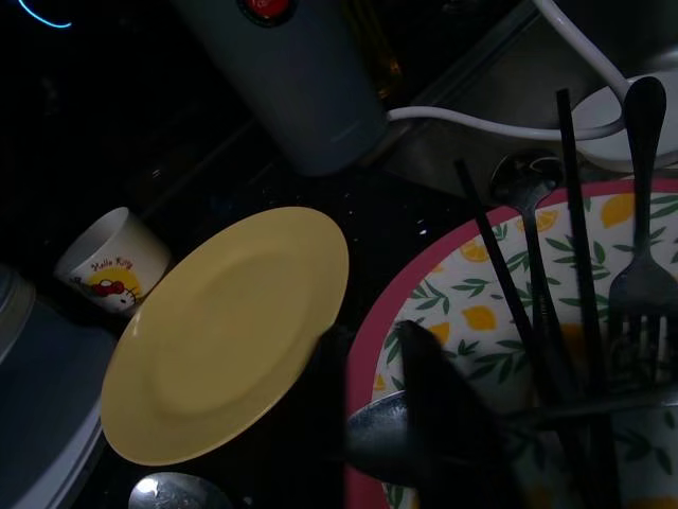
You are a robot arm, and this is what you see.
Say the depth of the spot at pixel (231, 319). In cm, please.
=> Maybe 31.5 centimeters.
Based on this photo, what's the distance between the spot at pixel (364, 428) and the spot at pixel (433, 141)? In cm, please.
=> Around 29.6 centimeters.
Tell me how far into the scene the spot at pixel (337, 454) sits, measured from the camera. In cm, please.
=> Depth: 7.2 centimeters.
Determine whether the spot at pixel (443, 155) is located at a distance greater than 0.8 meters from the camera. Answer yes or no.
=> No
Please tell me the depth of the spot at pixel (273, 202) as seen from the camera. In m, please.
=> It's about 0.416 meters away.
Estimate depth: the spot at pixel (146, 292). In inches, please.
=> 15.2 inches.
